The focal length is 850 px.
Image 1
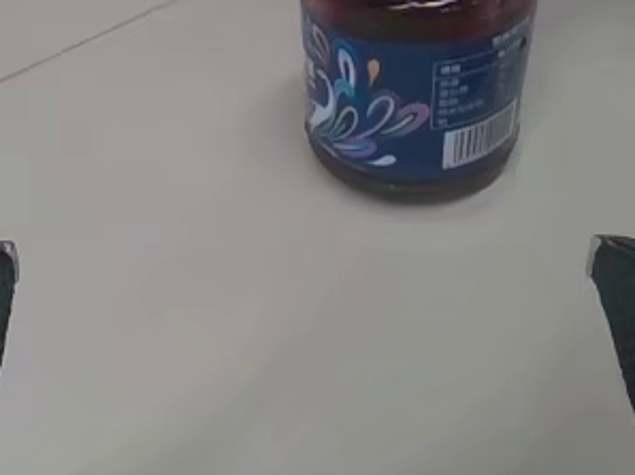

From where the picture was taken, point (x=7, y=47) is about 11.3 inches away.
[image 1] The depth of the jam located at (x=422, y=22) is 7.2 inches.
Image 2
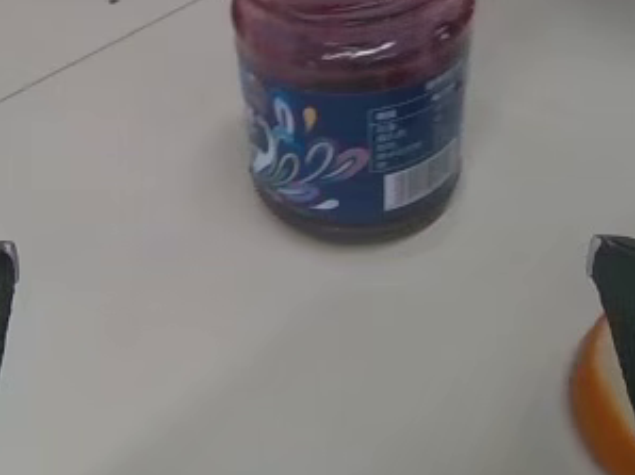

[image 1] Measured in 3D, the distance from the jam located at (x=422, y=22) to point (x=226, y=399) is 3.6 inches.
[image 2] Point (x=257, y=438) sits 7.3 inches from the camera.
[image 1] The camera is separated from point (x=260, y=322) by 7.9 inches.
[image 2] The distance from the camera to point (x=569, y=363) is 7.8 inches.
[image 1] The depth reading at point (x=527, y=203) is 8.8 inches.
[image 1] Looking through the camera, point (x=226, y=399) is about 7.3 inches away.
